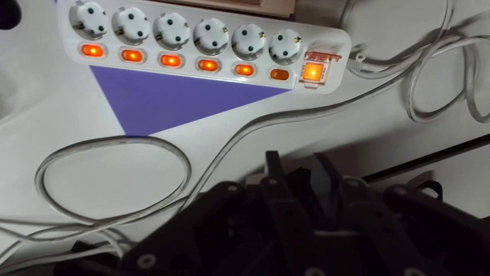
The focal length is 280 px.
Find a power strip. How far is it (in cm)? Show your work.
Location: (109, 28)
Endpoints: (60, 25), (347, 61)
Span in pixels = √((347 − 60)² + (61 − 25)²) = 289 px
True span ≈ 31.4 cm
Distance from the camera = focal length × true span / span in pixels = 280 × 31.4 / 289 = 30.4 cm
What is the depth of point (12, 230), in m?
0.446
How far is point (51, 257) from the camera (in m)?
0.468
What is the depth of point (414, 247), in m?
0.079
